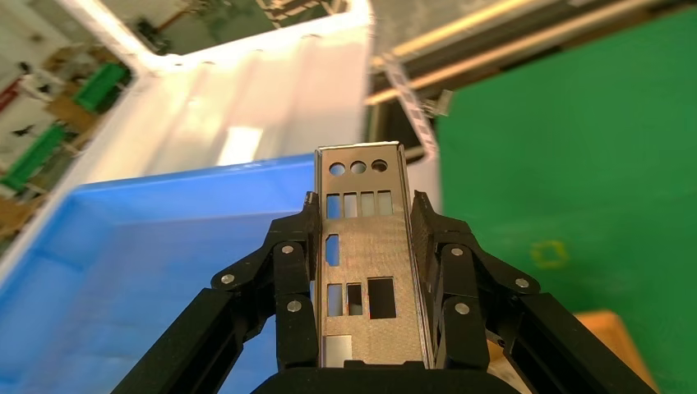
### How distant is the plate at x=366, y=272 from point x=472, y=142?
23.9 in

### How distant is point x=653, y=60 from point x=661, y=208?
11.5 in

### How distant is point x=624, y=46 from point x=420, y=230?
29.0 in

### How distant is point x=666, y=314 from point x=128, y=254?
25.0 in

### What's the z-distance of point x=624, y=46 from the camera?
25.1 in

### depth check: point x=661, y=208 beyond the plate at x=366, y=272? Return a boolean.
true

